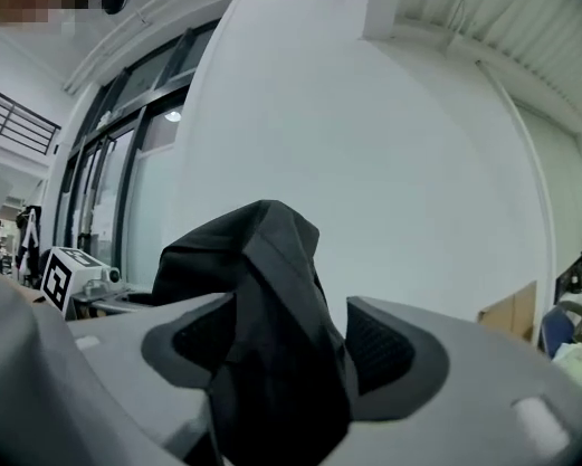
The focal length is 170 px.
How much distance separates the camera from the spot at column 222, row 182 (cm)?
Depth: 68.2 centimeters.
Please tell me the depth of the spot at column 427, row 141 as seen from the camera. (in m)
0.592 meters from the camera.
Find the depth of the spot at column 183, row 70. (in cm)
Around 123.6 centimeters.
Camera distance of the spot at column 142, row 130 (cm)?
The depth is 119.3 centimeters.
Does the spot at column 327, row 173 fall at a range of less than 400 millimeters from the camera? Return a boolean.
False
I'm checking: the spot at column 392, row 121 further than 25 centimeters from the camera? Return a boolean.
True
